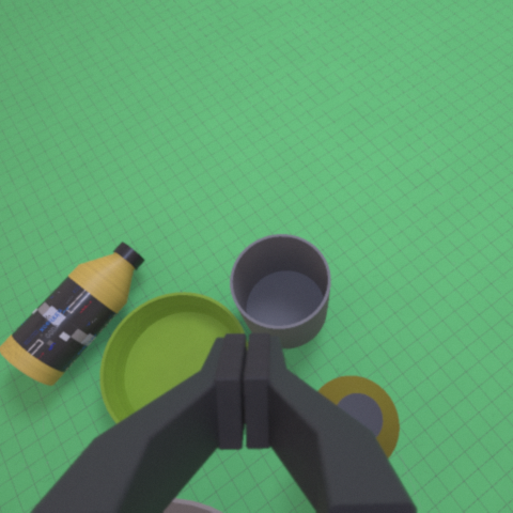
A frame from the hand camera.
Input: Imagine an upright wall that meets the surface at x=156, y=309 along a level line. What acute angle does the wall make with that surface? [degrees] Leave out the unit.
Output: 19
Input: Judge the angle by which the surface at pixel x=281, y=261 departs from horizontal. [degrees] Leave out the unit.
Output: 89
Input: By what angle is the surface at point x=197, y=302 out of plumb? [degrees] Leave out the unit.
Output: 19
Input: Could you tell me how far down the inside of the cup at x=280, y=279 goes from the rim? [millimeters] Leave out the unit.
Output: 79
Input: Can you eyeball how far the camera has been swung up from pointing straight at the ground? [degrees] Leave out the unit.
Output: 25
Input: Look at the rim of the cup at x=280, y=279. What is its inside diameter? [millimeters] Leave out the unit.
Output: 82
